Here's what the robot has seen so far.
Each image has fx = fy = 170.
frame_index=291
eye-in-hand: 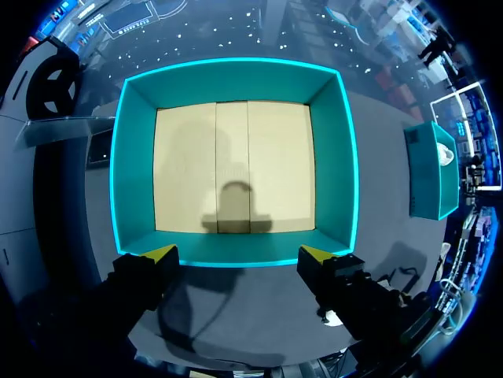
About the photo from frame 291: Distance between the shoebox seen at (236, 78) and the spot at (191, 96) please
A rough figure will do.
Roughly 105 millimeters.
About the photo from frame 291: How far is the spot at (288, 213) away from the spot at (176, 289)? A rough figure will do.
Roughly 330 millimeters.
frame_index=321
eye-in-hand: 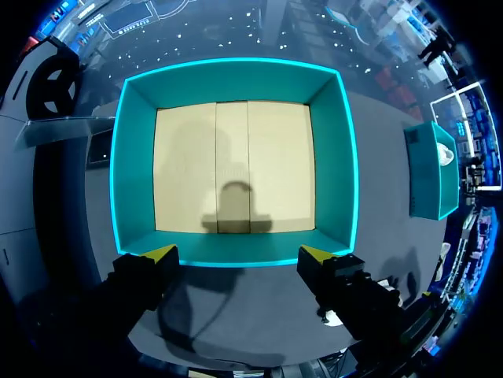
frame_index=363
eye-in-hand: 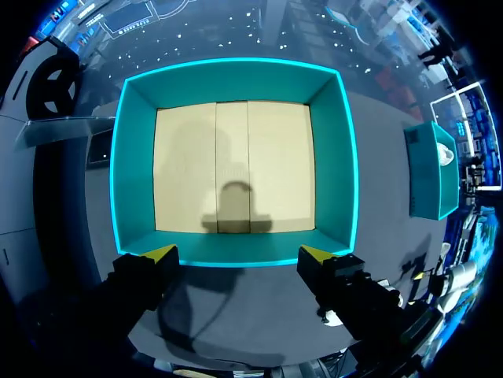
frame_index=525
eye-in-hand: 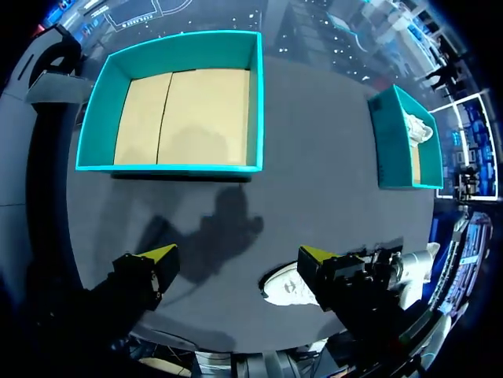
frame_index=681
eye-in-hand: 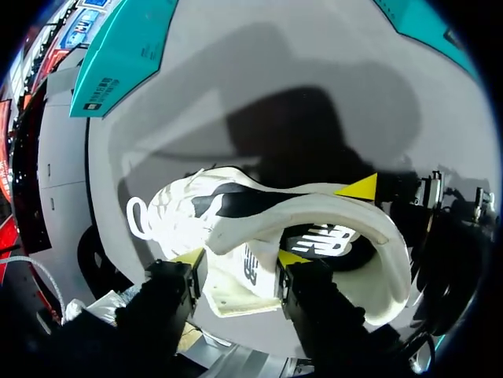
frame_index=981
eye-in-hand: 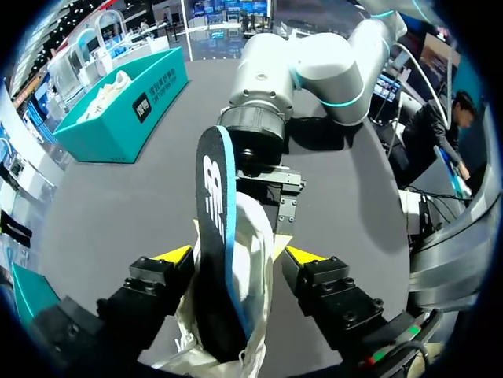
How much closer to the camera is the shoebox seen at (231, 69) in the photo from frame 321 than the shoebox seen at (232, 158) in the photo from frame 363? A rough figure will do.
114 millimeters.
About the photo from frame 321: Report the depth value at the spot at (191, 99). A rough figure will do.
Roughly 301 millimeters.
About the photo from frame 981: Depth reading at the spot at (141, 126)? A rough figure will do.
Roughly 303 millimeters.
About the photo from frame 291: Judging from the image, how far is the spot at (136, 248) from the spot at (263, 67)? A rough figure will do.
Roughly 354 millimeters.
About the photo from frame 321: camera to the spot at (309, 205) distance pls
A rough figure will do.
Roughly 340 millimeters.
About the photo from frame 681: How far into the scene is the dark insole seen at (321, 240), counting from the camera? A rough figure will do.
Roughly 129 millimeters.
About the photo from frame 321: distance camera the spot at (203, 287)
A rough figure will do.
Roughly 337 millimeters.
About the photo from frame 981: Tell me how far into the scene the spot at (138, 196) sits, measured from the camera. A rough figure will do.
Roughly 265 millimeters.
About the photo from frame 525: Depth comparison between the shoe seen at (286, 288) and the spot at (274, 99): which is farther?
The spot at (274, 99).
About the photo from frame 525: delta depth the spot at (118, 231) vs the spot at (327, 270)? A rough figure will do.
Roughly 271 millimeters.
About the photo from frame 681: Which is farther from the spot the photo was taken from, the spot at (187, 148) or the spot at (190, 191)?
The spot at (187, 148).
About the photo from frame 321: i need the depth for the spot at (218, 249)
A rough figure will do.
Roughly 246 millimeters.
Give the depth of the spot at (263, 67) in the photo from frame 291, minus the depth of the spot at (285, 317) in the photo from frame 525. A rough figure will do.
-165 millimeters.
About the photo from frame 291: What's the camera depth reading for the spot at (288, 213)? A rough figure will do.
Roughly 338 millimeters.
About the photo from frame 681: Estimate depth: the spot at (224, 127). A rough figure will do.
Roughly 194 millimeters.
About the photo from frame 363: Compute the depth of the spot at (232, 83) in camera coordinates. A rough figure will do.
Roughly 261 millimeters.
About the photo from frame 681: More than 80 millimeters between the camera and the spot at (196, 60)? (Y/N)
Y.
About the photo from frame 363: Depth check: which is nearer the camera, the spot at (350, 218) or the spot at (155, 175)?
The spot at (350, 218).
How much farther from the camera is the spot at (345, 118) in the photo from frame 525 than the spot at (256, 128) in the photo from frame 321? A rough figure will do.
56 millimeters.
